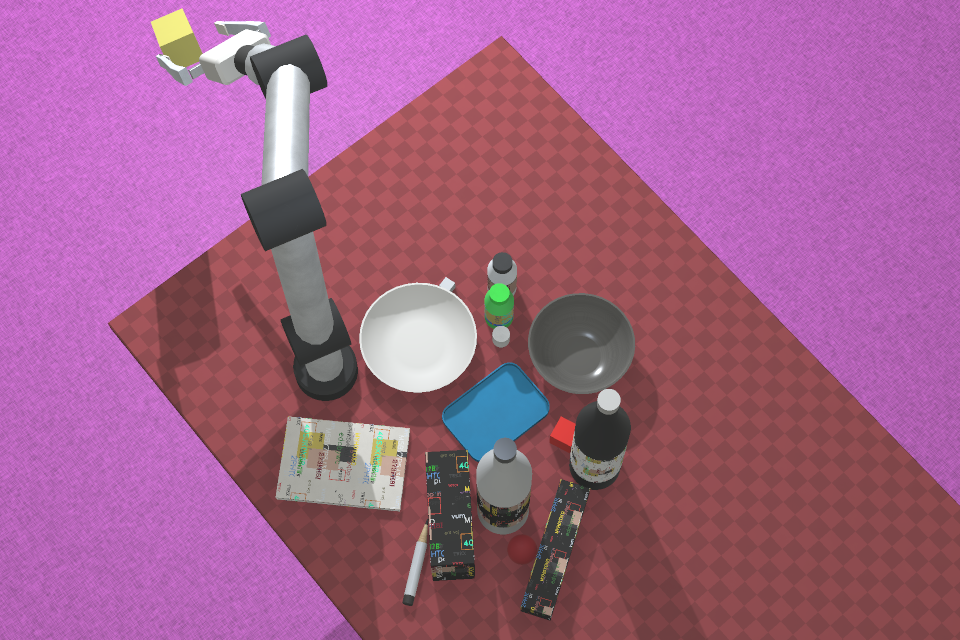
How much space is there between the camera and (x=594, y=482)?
2.345 metres

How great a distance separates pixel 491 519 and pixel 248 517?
893 mm

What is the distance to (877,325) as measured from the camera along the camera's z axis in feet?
10.482

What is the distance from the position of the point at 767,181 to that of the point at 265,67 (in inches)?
59.84

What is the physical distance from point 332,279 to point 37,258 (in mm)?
1001

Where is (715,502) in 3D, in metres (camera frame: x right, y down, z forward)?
(0.345, 0.268, 2.374)

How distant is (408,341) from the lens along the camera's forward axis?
2.464 metres

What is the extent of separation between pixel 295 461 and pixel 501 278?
0.409 m

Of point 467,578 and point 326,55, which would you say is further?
point 326,55

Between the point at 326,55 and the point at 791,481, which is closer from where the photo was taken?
the point at 791,481

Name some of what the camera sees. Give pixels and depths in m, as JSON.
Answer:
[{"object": "bottle", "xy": [499, 306], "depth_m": 2.404}]

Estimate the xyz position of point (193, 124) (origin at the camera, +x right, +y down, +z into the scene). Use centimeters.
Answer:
(-59.6, -40.6, 336.6)

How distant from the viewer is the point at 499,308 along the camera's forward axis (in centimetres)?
240.6

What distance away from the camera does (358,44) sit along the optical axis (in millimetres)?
3435

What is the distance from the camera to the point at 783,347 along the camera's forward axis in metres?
2.462

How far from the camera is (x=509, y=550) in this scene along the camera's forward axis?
2.315m

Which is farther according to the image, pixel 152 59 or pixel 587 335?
pixel 152 59

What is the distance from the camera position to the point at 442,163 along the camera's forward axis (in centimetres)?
258.0
